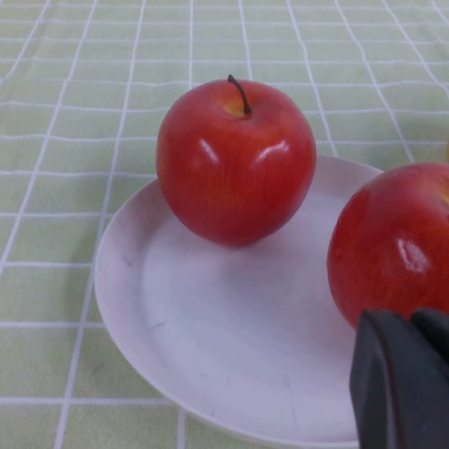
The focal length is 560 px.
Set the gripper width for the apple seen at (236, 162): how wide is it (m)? about 0.078 m
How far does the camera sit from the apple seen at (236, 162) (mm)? about 254 mm
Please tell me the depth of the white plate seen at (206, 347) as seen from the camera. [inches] about 10.1 in
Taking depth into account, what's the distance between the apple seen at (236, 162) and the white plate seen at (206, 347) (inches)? about 3.3 in
